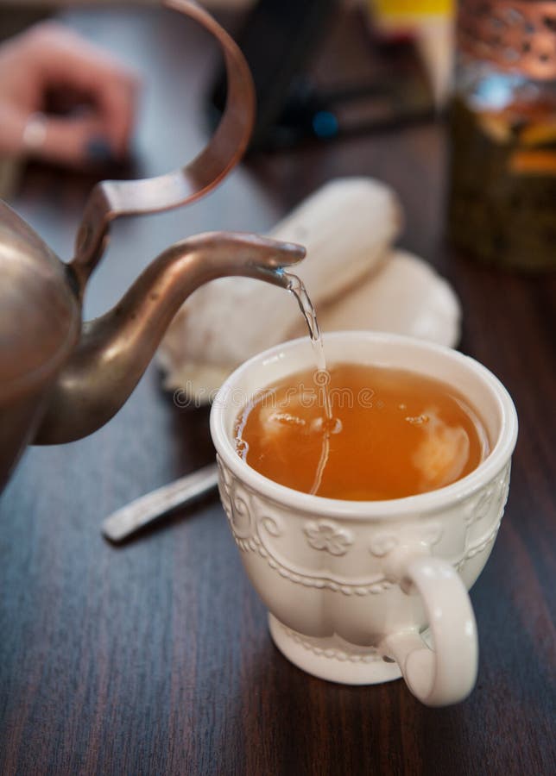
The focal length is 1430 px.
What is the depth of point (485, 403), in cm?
43.3
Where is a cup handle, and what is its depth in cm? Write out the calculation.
Pixel: (446, 629)
Opposite edges: (429, 555), (441, 705)
Apparent size = √((441 - 429)² + (705 - 555)²) = 150 px
True size ≈ 3.9 cm
Distance from the camera = focal length × true size / apparent size = 1430 × 3.9 / 150 = 37.2 cm
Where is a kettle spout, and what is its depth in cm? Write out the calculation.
Pixel: (148, 325)
Opposite edges: (34, 441), (254, 234)
Apparent size = √((254 - 34)² + (441 - 234)²) = 302 px
True size ≈ 8.9 cm
Distance from the camera = focal length × true size / apparent size = 1430 × 8.9 / 302 = 42.1 cm
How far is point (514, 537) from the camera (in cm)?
49.7
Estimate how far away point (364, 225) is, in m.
0.629
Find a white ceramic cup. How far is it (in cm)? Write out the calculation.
Pixel: (371, 548)
Opposite edges: (335, 334), (423, 701)
Apparent size = √((423 - 335)² + (701 - 334)²) = 377 px
True size ≈ 10.7 cm
Distance from the camera = focal length × true size / apparent size = 1430 × 10.7 / 377 = 40.6 cm
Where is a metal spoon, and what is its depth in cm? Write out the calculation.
Pixel: (159, 503)
Opposite edges: (103, 534), (217, 471)
Apparent size = √((217 - 103)² + (534 - 471)²) = 130 px
True size ≈ 4.7 cm
Distance from the camera = focal length × true size / apparent size = 1430 × 4.7 / 130 = 51.7 cm
